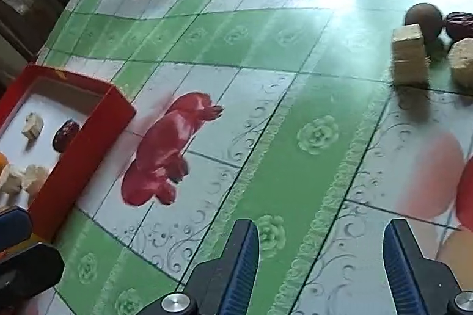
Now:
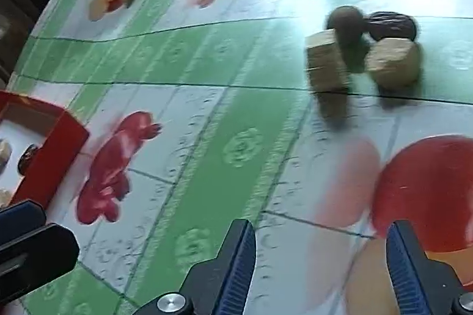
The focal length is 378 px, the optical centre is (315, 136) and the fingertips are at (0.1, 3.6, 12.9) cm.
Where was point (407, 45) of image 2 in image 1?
out of view
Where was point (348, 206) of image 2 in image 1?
[433, 197]
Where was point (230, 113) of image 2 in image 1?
[301, 100]
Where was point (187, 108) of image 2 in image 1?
[252, 91]
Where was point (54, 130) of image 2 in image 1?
[100, 105]
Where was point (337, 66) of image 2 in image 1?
[424, 61]
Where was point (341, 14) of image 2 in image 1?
[420, 11]
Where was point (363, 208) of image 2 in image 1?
[448, 200]
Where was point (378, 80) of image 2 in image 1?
[458, 78]
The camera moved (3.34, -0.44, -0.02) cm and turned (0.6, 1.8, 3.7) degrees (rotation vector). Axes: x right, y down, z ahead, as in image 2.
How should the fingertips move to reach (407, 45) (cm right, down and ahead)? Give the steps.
Match in image 1: out of view, so can't triangulate
Depth by eye ≈ 17.2 cm
Right of the camera ≈ 4.4 cm
Down from the camera ≈ -4.3 cm
From the fingertips = (right, down, depth) - fingertips = (4.4, -4.3, 17.2) - (0.1, 3.6, 12.9) = (4.3, -7.9, 4.3) cm
Between the fingers? no
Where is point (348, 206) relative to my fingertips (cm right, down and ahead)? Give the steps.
Match in image 1: (433, 197)
Lens distortion: small
Corrected for the turn = (433, 197) rotated by (-0.6, -1.8, -3.7) degrees = (424, 193)
Parallax in x = 424 - 348 = 76 px
Pixels from centre = 424 - 315 = 109 px
Depth = (focal length × move right - pixels from centre × move ahead) / parallax = (378 × 3.34 - 109 × (-0.02)) / 76 = (1262.52 - (-2.18)) / 76 = 1264.7 / 76 = 16.6 cm
Right of the camera = (x - centre x) × depth / focal length = (348 - 315) × 16.6 / 378 = 1.4 cm
Down from the camera = (y - centre y) × depth / focal length = (206 - 136) × 16.6 / 378 = 3.1 cm
From the fingertips = (right, down, depth) - fingertips = (1.4, 3.1, 16.6) - (0.1, 3.6, 12.9) = (1.3, -0.5, 3.7) cm
Between the fingers? no
